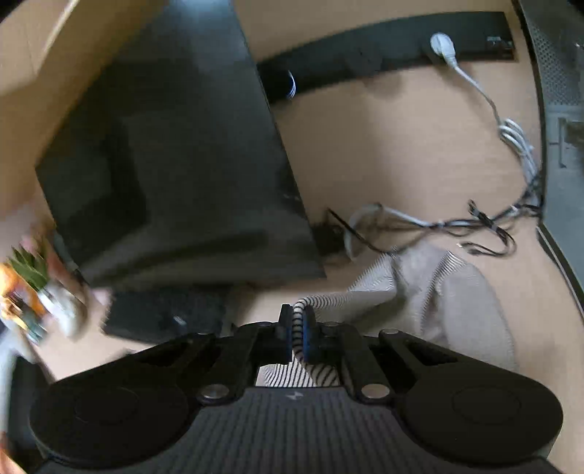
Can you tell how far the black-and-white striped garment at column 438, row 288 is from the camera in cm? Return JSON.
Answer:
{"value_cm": 30.1}
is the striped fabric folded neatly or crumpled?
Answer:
crumpled
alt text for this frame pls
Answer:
Gripper above striped fabric on desk
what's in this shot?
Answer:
A black gripper is over a crumpled striped cloth on a light surface, with a dark monitor, a power strip and some loose cables behind it.
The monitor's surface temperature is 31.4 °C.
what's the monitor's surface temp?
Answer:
The monitor's surface is at 31.4 °C.
